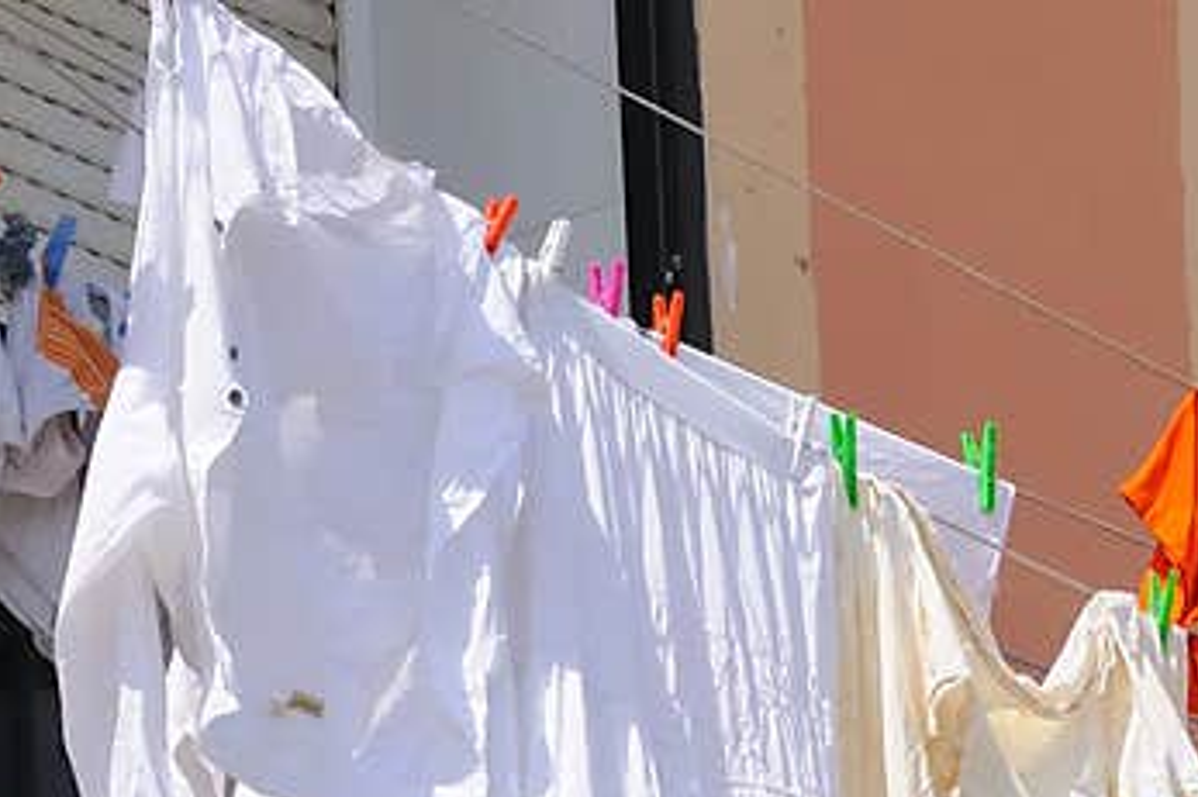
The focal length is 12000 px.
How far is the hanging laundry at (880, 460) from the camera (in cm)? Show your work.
Edge pixels: (680, 347), (992, 615)
True size ≈ 35.6 cm
Apparent size = √((992 − 680)² + (615 − 347)²) = 411 px
Distance from the camera = focal length × true size / apparent size = 12000 × 35.6 / 411 = 1039.4 cm
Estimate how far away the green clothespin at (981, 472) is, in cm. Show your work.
Edge pixels: (980, 423), (983, 513)
True size ≈ 7.8 cm
Apparent size = √((983 − 980)² + (513 − 423)²) = 90 px
Distance from the camera = focal length × true size / apparent size = 12000 × 7.8 / 90 = 1040.0 cm
